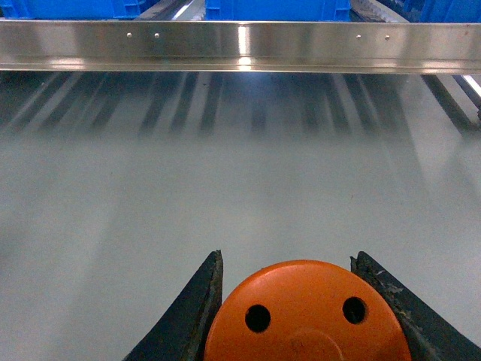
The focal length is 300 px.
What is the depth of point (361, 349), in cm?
6.6
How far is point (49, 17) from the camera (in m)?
0.814
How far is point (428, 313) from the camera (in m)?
0.069
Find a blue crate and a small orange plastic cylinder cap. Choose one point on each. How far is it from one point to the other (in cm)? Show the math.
Blue crate: at (249, 10), depth ≈ 66.9 cm
Small orange plastic cylinder cap: at (297, 310), depth ≈ 6.9 cm
Gap across the image ≈ 42.6 cm
Depth gap = 66.9 - 6.9 = 60.0 cm
Total distance = √(gap across the image² + depth gap²) = √(42.6² + 60.0²) = 73.6 cm
